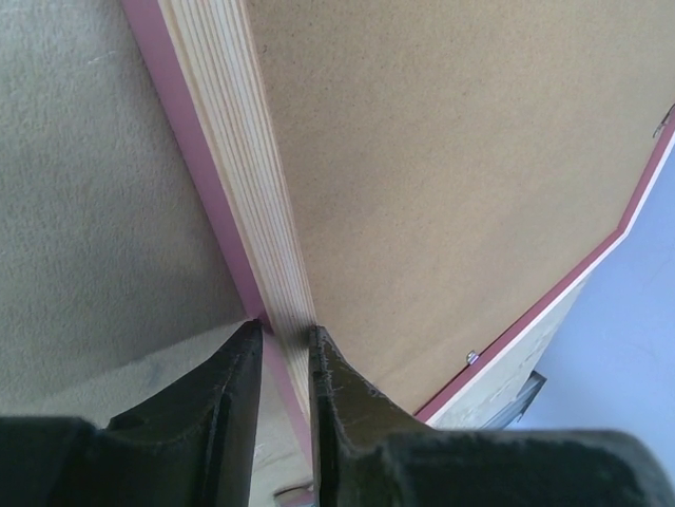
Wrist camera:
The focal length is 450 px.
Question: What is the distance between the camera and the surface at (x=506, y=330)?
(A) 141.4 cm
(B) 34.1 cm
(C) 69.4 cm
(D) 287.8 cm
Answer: (B)

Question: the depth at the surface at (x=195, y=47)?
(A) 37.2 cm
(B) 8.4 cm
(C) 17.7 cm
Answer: (B)

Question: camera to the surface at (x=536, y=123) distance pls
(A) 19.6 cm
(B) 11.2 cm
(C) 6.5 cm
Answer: (A)

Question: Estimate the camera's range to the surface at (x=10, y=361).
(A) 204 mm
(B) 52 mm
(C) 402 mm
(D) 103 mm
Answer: (D)

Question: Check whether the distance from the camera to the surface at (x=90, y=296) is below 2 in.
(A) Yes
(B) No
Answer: (B)

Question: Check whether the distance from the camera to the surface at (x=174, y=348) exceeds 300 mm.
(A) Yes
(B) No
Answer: (B)

